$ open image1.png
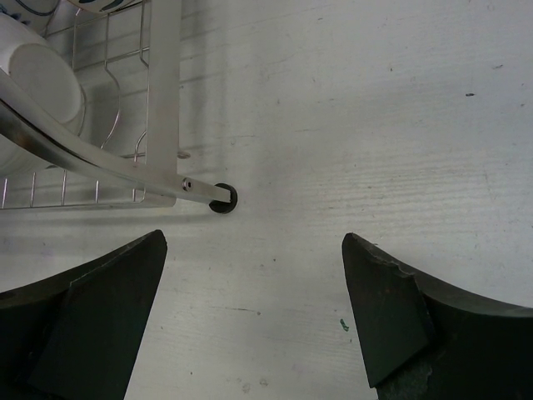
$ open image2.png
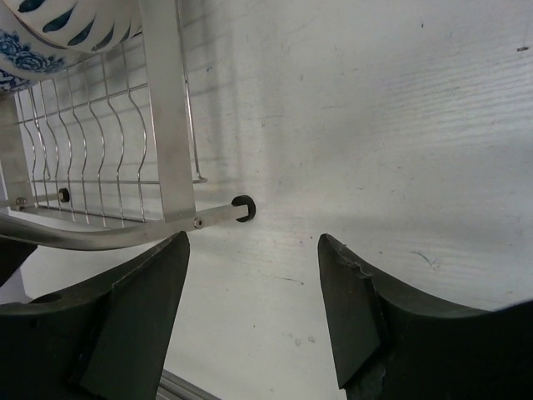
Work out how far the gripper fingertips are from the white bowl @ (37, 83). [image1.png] Around 186 mm, I'd say.
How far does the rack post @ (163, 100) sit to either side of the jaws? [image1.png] Something like 60 mm left.
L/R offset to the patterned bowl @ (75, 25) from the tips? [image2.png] About 122 mm left, I think.
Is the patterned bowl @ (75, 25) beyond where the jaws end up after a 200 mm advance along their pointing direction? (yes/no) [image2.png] no
